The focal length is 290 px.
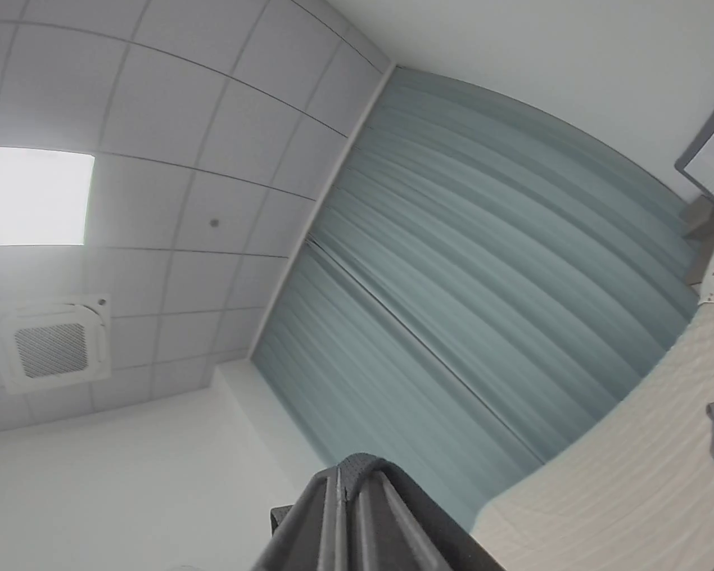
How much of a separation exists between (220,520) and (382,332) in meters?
2.189

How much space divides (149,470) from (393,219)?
3047 mm

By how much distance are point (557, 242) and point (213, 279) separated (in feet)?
8.228

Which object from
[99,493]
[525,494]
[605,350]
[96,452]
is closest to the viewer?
[525,494]

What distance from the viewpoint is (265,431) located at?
8.334ft

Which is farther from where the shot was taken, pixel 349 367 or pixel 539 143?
pixel 349 367

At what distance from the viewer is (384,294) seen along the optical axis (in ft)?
7.240

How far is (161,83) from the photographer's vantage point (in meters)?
1.232

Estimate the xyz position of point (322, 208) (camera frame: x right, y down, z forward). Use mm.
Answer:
(-307, -702, 2611)

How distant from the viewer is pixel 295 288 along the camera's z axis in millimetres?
2813

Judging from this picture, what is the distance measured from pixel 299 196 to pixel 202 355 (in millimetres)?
1859

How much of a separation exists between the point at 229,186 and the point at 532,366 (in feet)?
7.606

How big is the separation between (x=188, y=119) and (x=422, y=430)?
2603 mm

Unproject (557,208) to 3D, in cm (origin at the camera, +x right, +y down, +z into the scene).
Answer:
(117.5, -47.4, 151.4)

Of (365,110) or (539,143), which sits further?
(365,110)

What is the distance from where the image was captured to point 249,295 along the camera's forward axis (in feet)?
8.886

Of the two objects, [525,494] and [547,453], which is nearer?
[525,494]

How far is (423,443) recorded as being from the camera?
196.1 centimetres

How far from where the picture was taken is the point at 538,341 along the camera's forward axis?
1558 mm

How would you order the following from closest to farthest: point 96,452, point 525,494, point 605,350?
point 525,494, point 605,350, point 96,452

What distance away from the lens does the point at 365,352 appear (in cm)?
229.2

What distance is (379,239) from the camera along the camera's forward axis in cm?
224.7

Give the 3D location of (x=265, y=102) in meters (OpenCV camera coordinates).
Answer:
(-0.586, -1.228, 1.726)
